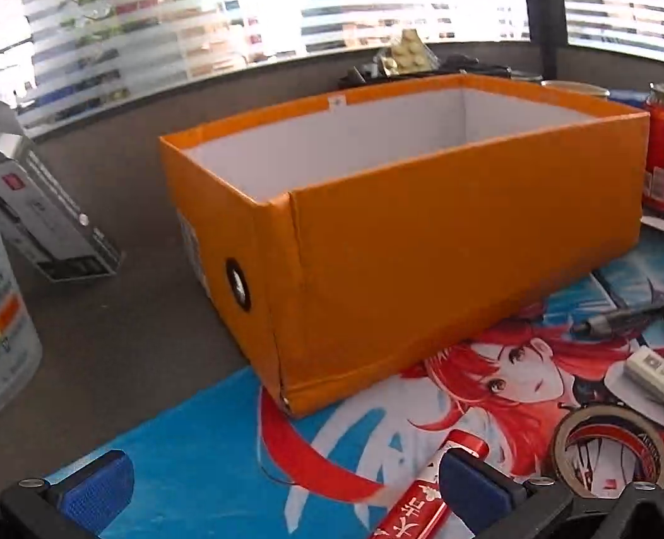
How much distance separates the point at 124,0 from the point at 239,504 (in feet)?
1.38

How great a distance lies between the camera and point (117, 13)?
0.35m

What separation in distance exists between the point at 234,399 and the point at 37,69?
34.3 centimetres

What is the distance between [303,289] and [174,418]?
0.10m

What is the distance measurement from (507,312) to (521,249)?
0.04 metres

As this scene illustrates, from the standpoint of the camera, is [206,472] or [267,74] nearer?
[206,472]

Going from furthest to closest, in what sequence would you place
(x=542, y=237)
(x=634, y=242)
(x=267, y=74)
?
(x=267, y=74) > (x=634, y=242) > (x=542, y=237)

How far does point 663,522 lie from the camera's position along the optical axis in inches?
2.62

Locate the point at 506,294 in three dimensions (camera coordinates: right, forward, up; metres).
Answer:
(0.093, 0.240, -0.011)

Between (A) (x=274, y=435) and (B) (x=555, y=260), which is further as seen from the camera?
(B) (x=555, y=260)

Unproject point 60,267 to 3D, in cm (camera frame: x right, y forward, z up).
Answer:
(-23.4, 36.2, 0.8)

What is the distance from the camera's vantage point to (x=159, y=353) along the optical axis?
26.9 centimetres

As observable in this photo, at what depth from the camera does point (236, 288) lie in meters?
0.22

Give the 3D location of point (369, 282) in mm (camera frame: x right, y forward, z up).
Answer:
(15, 192, -5)

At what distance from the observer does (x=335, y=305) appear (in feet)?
0.62

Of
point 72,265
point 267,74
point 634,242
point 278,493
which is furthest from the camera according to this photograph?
point 267,74

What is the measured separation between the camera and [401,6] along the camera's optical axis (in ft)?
1.67

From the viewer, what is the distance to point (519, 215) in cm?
21.9

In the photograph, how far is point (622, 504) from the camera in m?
0.07

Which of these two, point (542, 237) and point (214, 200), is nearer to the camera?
point (214, 200)

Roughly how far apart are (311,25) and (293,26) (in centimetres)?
2.2

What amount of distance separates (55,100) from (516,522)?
44.5 cm

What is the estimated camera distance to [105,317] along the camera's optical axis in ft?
1.03
